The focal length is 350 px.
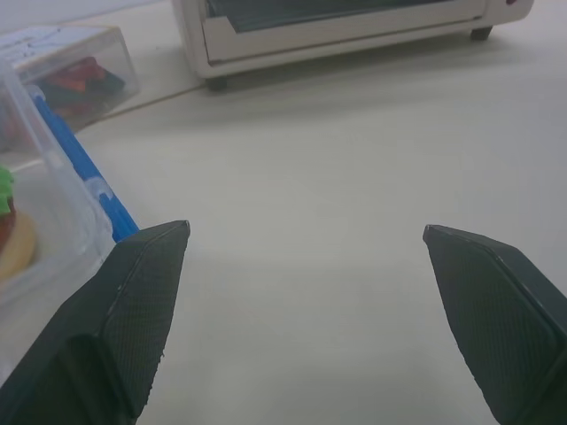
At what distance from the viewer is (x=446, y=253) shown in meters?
0.091

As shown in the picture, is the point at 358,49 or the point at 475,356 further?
the point at 358,49

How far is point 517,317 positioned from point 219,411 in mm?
74

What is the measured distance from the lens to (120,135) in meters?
0.255

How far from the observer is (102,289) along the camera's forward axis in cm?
6.3

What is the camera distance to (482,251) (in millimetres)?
75

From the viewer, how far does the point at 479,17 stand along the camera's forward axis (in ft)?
0.962

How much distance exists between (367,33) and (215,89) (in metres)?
0.131

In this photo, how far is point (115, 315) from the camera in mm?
60

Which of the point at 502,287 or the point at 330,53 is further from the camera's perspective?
the point at 330,53

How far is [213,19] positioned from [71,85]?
0.374 ft

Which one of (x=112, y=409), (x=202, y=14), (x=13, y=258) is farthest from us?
(x=202, y=14)

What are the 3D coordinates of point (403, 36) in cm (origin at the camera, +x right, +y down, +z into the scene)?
(9.9, -14.7, 28.7)

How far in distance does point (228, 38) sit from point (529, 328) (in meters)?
0.258

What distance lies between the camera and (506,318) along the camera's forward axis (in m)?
0.066

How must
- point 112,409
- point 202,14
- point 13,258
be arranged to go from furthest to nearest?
1. point 202,14
2. point 13,258
3. point 112,409

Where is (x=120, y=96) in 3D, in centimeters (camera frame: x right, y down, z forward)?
(-13.3, -9.6, 28.1)

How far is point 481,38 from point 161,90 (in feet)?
0.974

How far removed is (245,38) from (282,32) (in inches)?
1.10

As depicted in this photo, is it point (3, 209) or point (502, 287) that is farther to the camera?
point (3, 209)

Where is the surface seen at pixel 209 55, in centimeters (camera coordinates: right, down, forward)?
(-5.5, -11.8, 25.9)

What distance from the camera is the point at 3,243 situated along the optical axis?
5.87 inches

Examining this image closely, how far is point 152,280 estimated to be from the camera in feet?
0.246
